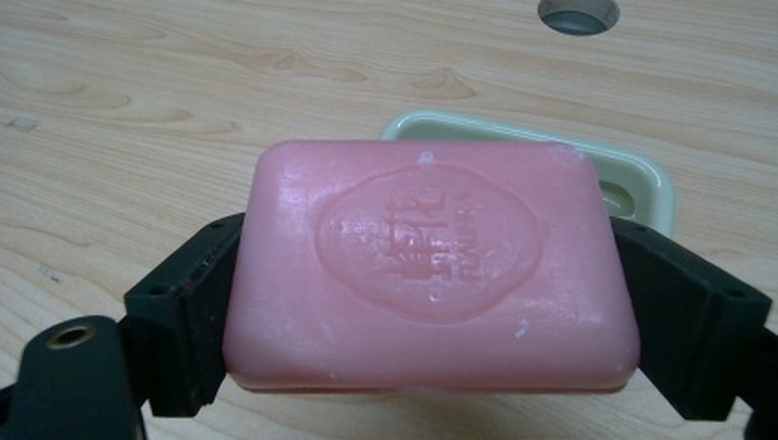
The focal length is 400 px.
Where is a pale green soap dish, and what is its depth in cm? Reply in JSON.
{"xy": [633, 180], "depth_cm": 16.3}
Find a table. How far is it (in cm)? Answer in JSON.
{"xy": [138, 110], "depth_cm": 25.5}
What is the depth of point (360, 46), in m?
0.262
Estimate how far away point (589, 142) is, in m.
0.170
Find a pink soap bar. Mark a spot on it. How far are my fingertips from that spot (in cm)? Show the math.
Where the fingertips would meet: at (419, 243), depth ≈ 11.2 cm
Pink soap bar: at (432, 263), depth ≈ 7.2 cm
Forward = object depth - fingertip depth = 7.2 - 11.2 = -4.0 cm
Right of the fingertips ≈ -0.1 cm
Down from the fingertips ≈ 0.1 cm
Distance = √(forward² + right² + down²) = √((-4.0)² + (-0.1)² + 0.1²) = 4.0 cm
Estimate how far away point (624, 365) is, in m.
0.067
